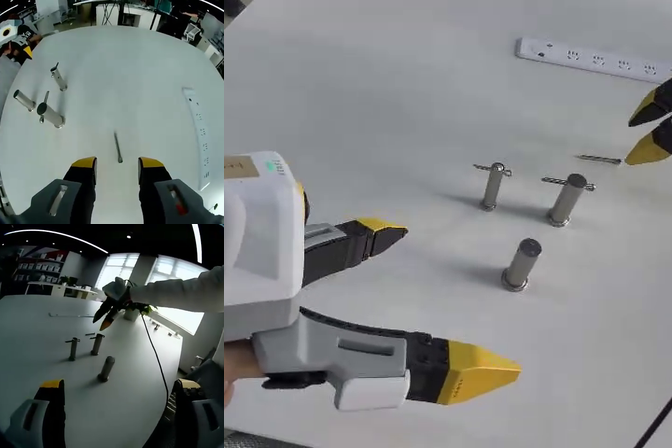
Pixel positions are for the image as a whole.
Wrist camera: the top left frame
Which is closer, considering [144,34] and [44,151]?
[44,151]

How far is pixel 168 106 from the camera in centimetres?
19.5

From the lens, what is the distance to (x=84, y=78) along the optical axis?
0.21m

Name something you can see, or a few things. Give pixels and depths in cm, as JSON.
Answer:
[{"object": "loose cotter pin", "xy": [118, 147], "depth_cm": 15.9}]

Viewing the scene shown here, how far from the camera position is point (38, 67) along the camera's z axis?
0.761 ft

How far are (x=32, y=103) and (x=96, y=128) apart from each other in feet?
0.54

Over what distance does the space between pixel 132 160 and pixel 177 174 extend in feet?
0.35

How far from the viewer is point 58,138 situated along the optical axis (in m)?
0.16

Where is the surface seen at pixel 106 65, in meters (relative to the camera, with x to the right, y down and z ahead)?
(-0.014, -0.118, 0.232)

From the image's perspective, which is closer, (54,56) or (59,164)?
(59,164)

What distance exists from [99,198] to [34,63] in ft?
1.41

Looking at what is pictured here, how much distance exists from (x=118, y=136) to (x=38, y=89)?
8.99 inches

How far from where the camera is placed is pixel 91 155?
0.15 metres

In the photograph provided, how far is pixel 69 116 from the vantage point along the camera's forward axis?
0.18m

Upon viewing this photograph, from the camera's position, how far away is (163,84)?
21.9cm

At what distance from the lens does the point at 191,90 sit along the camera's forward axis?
224 mm

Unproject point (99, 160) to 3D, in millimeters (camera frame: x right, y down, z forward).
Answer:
(-21, 80, 149)

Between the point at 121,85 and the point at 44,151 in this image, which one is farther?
the point at 121,85
